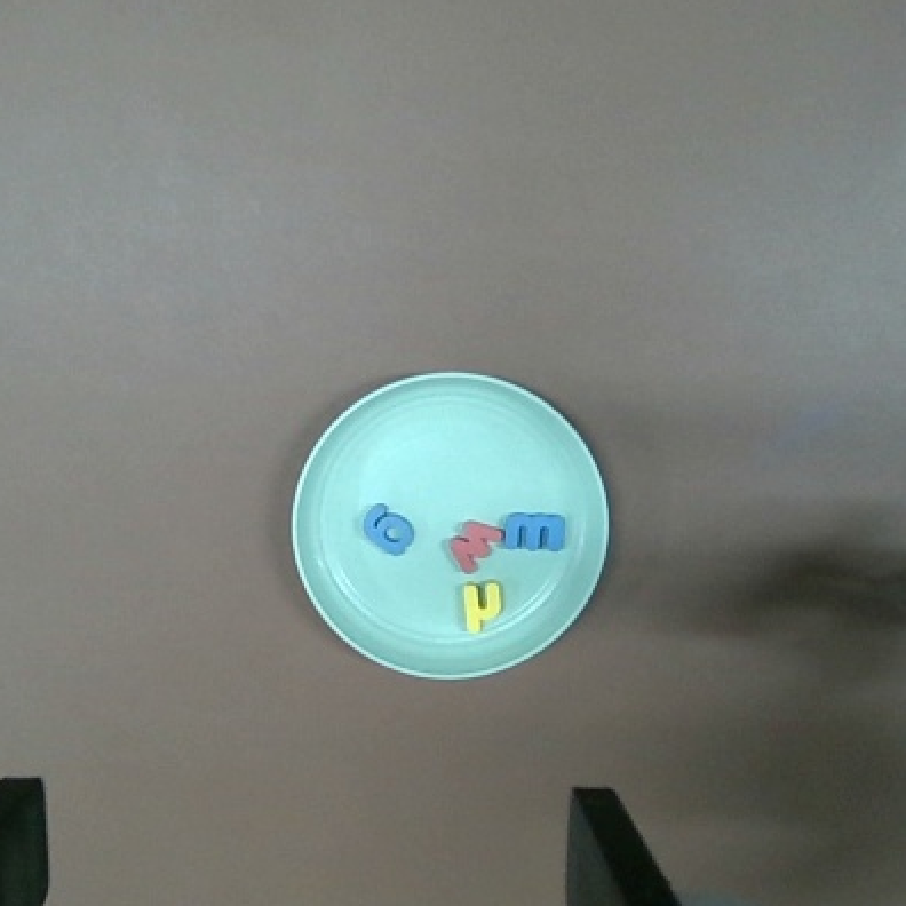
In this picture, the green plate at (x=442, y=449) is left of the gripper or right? Right
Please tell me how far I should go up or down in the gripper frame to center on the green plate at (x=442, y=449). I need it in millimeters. Up: 55 mm
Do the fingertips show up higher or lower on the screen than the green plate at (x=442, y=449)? Lower
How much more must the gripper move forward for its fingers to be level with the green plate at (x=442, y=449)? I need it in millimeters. 415 mm
